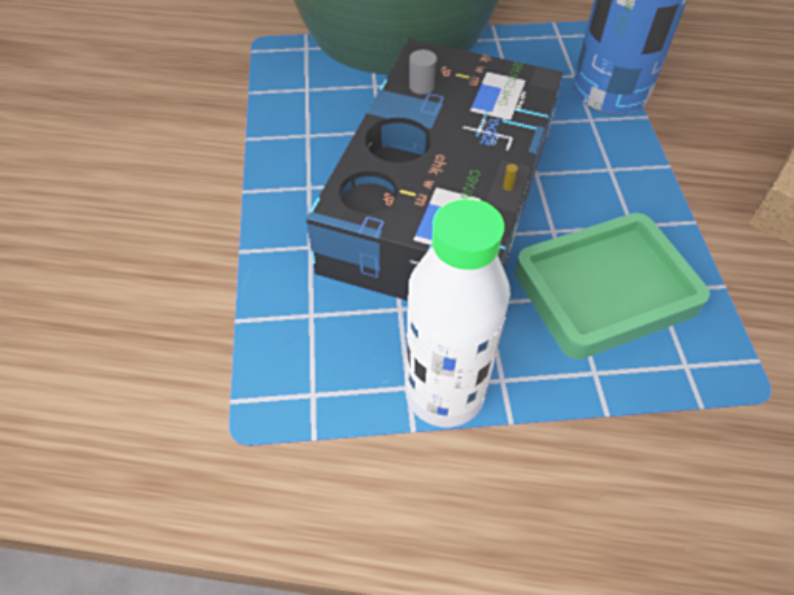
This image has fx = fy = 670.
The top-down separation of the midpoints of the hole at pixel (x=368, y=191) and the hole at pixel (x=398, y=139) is 5.3 cm.
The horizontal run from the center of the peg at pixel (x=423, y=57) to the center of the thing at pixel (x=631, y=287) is 18.9 cm.
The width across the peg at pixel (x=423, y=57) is 1.9 cm.
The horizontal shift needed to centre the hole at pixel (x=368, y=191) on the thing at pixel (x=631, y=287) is 16.5 cm.
